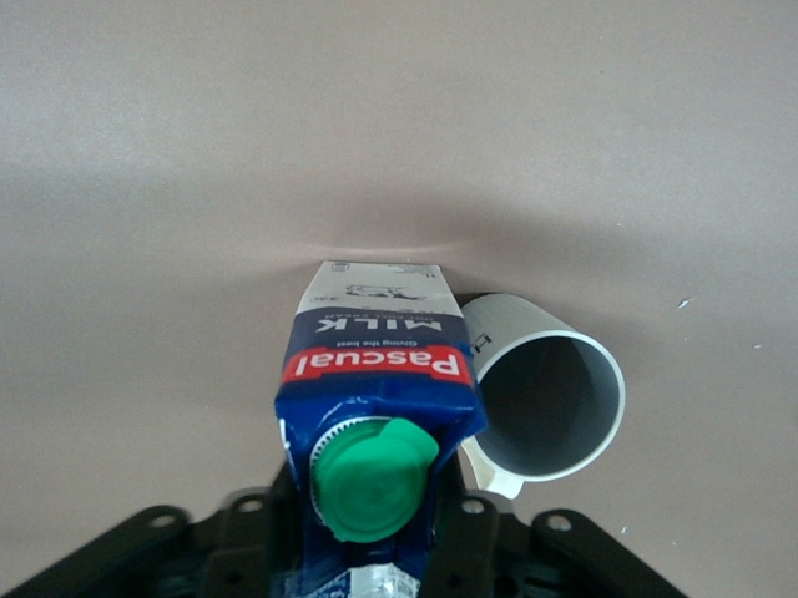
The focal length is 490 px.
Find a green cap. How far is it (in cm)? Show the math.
Pixel: (369, 472)
Edges: (348, 540), (389, 420)
Apparent span = √((389 - 348)² + (540 - 420)²) = 127 px
Actual span ≈ 3.2 cm
Depth = focal length × actual span / apparent span = 490 × 3.2 / 127 = 12.3 cm
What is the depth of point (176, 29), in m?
0.269
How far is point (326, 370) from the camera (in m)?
0.134
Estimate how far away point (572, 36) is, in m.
0.288
